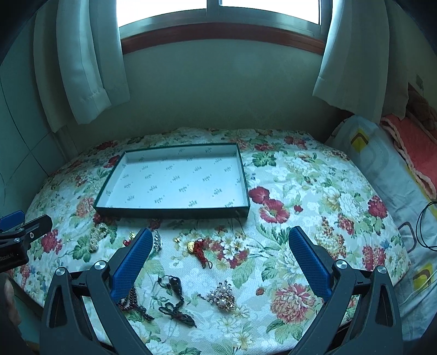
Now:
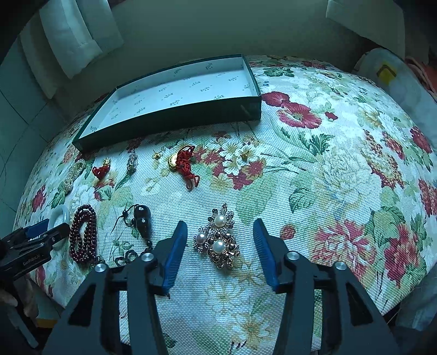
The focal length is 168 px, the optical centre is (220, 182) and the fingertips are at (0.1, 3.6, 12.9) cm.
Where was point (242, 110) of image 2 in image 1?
[236, 212]
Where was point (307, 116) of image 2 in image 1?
[280, 212]
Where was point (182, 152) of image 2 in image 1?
[197, 243]
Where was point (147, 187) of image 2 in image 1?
[173, 262]
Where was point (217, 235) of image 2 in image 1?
[221, 296]
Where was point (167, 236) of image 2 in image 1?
[192, 294]
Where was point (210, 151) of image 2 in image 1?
[215, 242]
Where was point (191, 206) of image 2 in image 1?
[205, 277]
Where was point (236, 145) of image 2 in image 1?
[231, 238]
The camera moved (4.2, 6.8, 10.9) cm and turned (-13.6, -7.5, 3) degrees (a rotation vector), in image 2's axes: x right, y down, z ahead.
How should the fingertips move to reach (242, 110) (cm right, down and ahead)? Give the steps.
Match in image 1: (236, 212)
Lens distortion: too large to triangulate
Depth by eye ≈ 18.7 cm
Right of the camera ≈ 2.6 cm
Down from the camera ≈ -8.7 cm
From the fingertips = (right, down, depth) - fingertips = (2.6, -8.7, 18.7) - (0.1, 3.6, 12.9) = (2.5, -12.3, 5.8) cm
If I closed now, would that point be between the fingertips? no
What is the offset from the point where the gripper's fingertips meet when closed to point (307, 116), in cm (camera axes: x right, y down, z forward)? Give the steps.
Match in image 1: (280, 212)
Lens distortion: too large to triangulate
Depth by eye ≈ 19.3 cm
Right of the camera ≈ 11.8 cm
Down from the camera ≈ -9.0 cm
From the fingertips = (right, down, depth) - fingertips = (11.8, -9.0, 19.3) - (0.1, 3.6, 12.9) = (11.7, -12.6, 6.4) cm
If I closed now, would that point be between the fingertips? no
